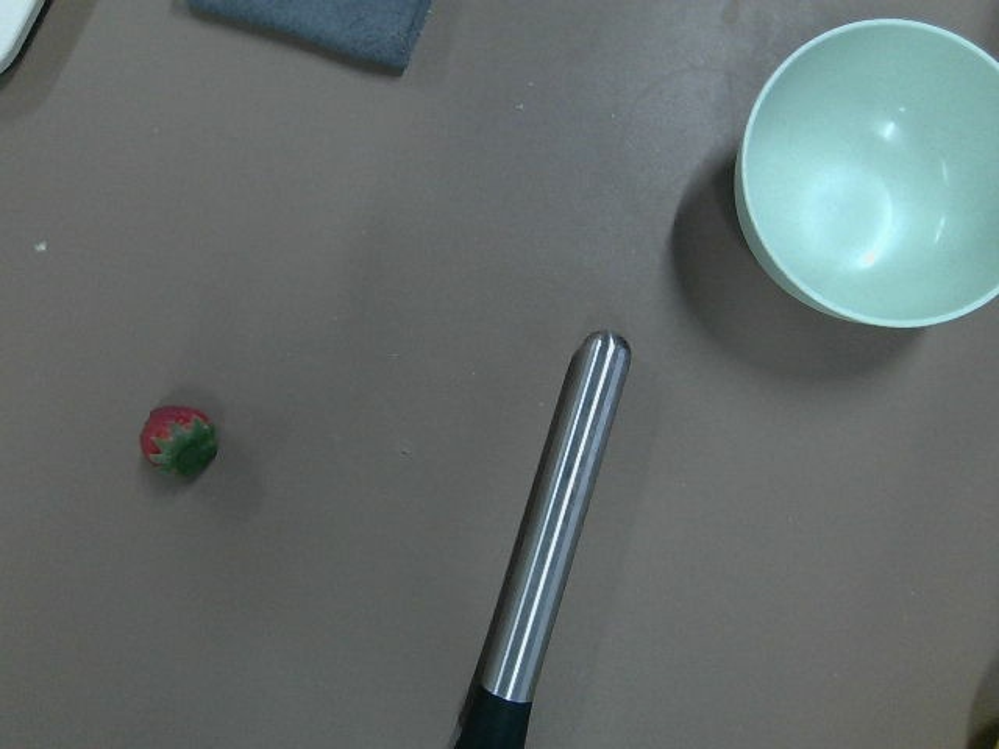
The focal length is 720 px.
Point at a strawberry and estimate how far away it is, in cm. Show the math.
Position in the image: (178, 443)
Edge pixels: (178, 406), (178, 473)
Span in the image = 473 − 406 = 67 px
Real span ≈ 3.0 cm
Depth = focal length × real span ÷ span in the image = 720 × 3.0 ÷ 67 = 32.2 cm
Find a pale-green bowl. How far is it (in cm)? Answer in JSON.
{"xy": [868, 163], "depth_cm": 35.0}
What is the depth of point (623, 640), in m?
0.34
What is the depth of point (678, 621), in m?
0.34
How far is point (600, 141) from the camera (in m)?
0.36
